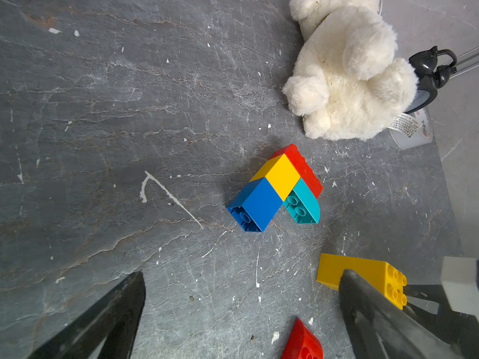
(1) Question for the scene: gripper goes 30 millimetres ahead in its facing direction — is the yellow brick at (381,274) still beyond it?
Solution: yes
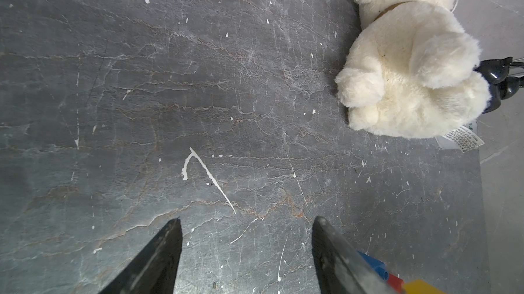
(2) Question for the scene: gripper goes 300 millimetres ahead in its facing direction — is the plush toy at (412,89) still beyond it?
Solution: no
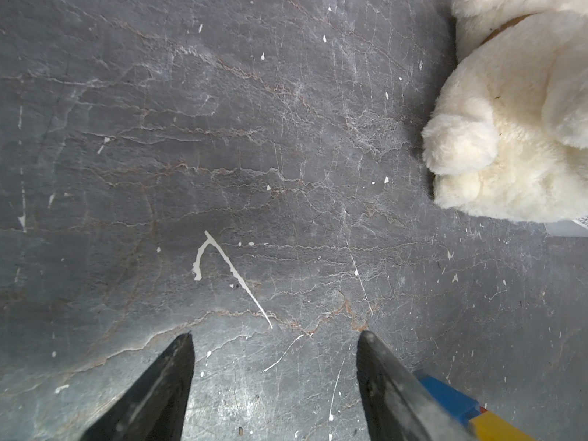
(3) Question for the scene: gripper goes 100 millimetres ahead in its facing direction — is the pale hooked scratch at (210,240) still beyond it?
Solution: no
